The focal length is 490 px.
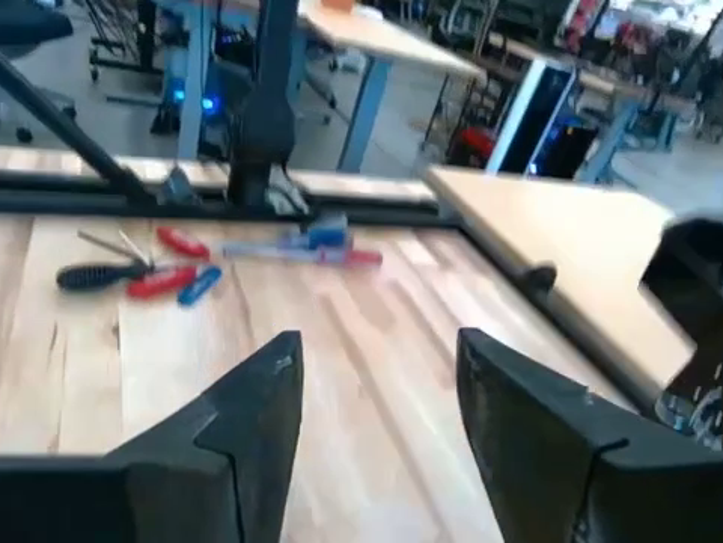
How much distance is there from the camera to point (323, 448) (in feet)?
1.342

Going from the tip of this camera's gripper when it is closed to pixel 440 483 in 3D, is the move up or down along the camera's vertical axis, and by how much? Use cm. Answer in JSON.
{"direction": "down", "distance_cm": 16.0}

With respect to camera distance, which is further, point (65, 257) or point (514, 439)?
point (65, 257)

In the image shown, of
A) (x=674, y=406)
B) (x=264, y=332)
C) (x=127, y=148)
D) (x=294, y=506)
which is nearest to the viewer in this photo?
(x=294, y=506)

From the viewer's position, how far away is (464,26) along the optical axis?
3.800m

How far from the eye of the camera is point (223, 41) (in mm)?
2161

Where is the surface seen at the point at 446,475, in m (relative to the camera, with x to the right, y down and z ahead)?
(0.072, 0.175, 0.425)

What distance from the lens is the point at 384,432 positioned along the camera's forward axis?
1.457 ft

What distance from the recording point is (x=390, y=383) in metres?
0.497

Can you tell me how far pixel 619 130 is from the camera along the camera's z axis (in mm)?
3242

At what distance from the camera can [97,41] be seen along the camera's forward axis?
9.810 feet

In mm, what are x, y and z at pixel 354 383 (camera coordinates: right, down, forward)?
(-8, 110, 483)

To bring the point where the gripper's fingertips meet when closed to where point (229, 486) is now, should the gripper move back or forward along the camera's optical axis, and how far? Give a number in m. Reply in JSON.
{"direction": "back", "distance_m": 0.053}

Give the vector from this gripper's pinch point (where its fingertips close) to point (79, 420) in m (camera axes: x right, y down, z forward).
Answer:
(-0.221, 0.097, 0.254)

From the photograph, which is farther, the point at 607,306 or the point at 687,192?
the point at 687,192

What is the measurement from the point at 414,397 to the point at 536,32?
3.793 meters

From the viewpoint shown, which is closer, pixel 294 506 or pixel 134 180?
pixel 294 506

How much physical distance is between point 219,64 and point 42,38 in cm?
75.2

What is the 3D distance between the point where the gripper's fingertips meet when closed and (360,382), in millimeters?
389

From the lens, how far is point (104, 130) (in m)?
2.392

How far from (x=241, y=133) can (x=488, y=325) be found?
39.5 cm

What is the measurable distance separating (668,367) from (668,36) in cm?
320.1

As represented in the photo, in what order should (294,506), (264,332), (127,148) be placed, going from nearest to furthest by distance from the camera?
(294,506) < (264,332) < (127,148)

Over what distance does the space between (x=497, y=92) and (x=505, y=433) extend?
3544 mm

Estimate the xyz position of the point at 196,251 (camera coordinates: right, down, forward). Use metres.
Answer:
(-0.196, -0.024, 0.571)

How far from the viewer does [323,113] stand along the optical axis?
3.569 m

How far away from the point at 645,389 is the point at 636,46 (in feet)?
10.896
